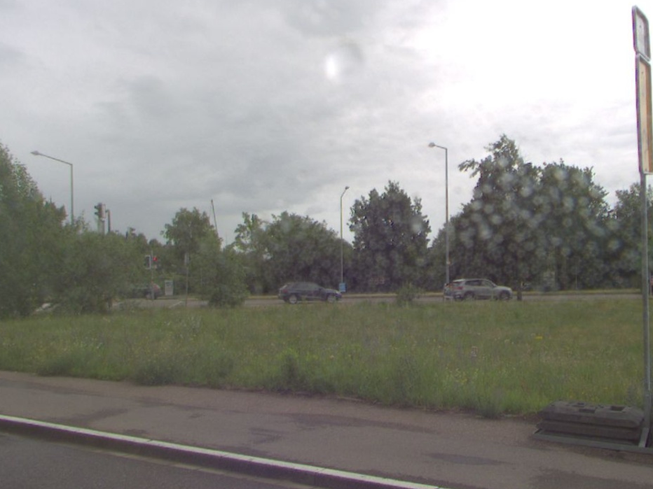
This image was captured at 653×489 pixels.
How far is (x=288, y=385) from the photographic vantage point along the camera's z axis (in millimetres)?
8632

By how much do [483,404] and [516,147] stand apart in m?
40.9

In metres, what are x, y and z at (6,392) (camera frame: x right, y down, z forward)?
(-4.24, 1.90, 9.28)

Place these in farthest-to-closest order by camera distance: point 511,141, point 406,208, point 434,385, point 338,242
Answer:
point 338,242
point 406,208
point 511,141
point 434,385

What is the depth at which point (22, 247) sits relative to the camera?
24956mm

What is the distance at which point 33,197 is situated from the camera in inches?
1010

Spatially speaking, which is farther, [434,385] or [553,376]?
[553,376]

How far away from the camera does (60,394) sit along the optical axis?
8.96 meters

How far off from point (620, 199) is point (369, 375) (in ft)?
243

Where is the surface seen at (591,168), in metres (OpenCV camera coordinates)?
(28.60, -7.86, 73.22)

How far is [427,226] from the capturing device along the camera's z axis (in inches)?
2737

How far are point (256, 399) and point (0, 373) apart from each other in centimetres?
516

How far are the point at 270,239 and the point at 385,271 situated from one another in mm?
16186

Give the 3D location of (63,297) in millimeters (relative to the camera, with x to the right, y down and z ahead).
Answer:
(-9319, 1847, 24920)

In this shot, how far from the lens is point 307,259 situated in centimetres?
6681

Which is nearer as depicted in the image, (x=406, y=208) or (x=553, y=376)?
(x=553, y=376)

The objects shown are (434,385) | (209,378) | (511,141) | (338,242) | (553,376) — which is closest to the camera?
(434,385)

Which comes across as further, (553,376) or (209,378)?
(209,378)

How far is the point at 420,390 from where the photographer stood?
7790 millimetres

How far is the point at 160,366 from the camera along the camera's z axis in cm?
965

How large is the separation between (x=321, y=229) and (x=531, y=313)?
40.7m

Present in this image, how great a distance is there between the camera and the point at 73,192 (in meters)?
51.0

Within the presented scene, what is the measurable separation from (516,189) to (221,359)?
37.0 m
